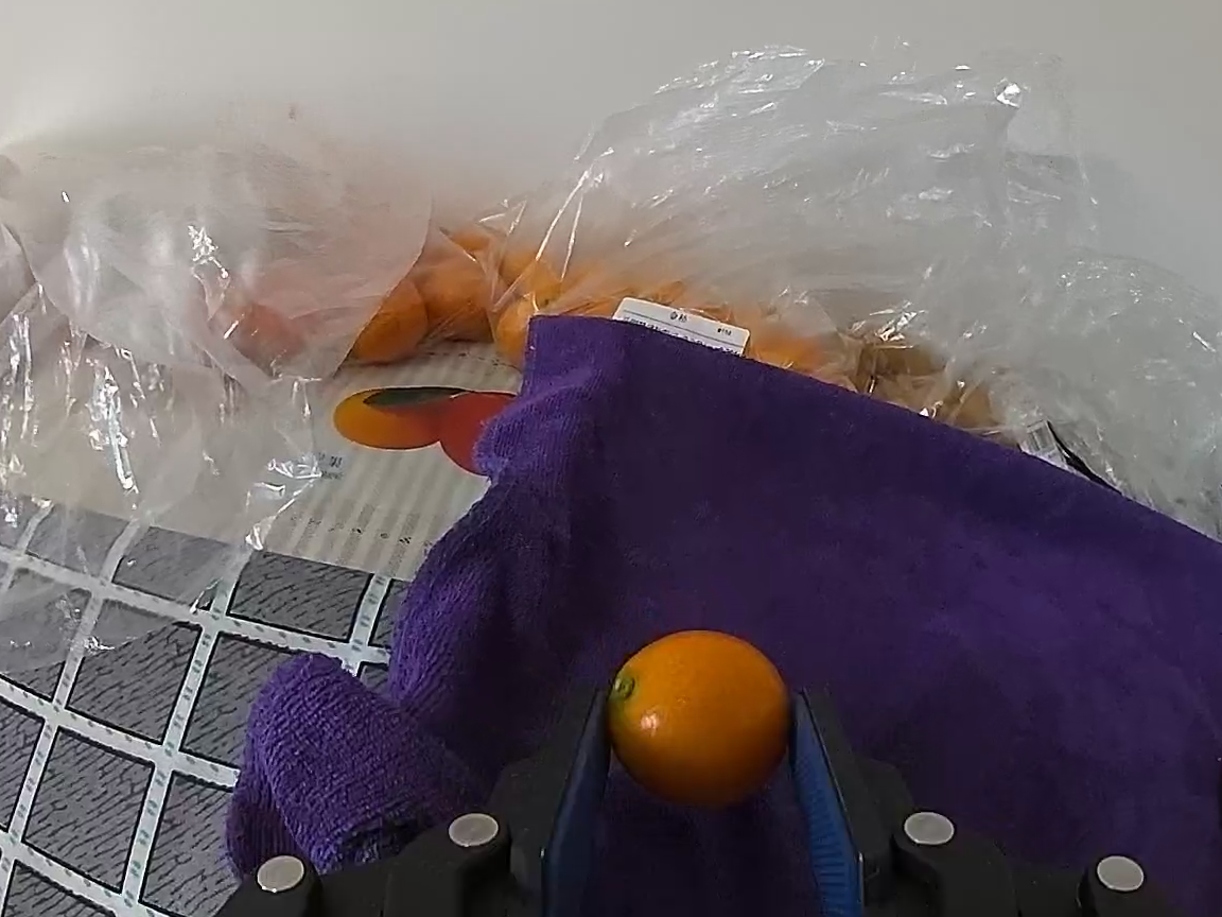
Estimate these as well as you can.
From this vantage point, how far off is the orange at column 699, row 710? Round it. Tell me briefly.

Depth: 4 inches.

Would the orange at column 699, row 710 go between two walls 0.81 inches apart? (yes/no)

no

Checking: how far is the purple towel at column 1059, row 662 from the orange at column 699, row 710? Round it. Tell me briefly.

About 6 inches, straight-line.

